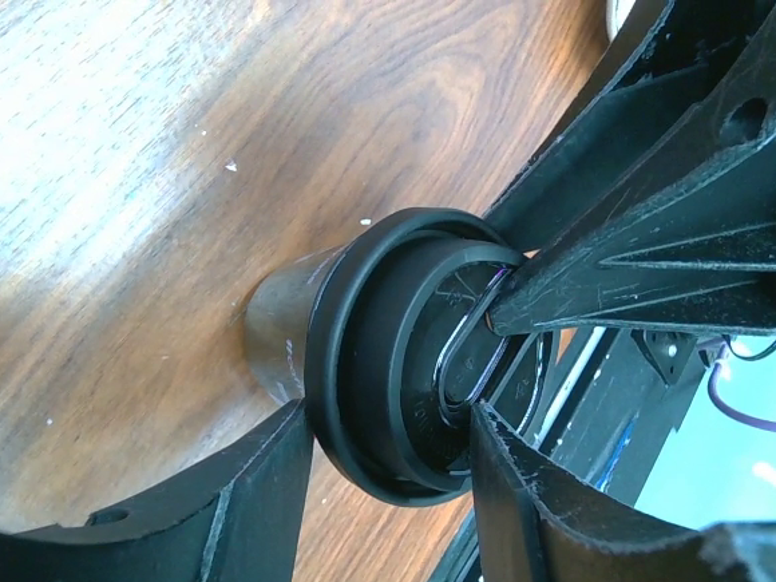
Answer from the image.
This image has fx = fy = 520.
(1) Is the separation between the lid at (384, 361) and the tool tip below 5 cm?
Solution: Yes
